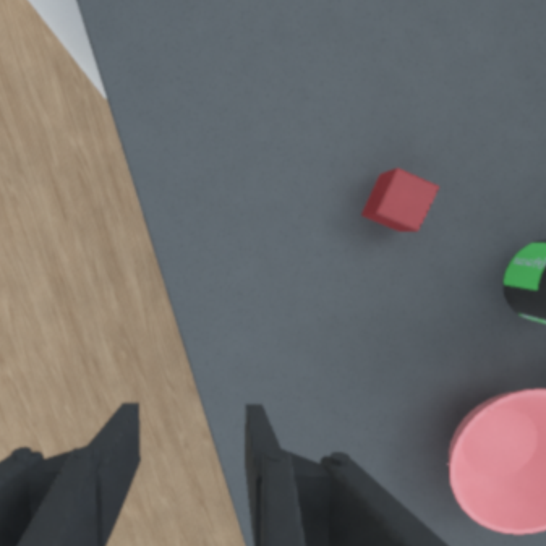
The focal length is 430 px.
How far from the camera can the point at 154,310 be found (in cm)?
90.6

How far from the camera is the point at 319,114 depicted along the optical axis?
0.284m

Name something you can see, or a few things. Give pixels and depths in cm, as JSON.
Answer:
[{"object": "bowl", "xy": [527, 460], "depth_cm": 32.4}, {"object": "cube", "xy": [399, 200], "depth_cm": 26.8}]

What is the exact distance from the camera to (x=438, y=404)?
0.314 meters

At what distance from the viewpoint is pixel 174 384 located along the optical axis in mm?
927

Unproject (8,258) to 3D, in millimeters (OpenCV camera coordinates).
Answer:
(-572, -32, 849)

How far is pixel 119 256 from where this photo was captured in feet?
2.903

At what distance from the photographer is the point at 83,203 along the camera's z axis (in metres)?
0.865

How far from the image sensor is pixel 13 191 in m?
0.840

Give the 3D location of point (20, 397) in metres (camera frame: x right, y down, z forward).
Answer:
(-0.581, 0.285, 0.875)

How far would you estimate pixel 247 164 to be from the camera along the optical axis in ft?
0.917
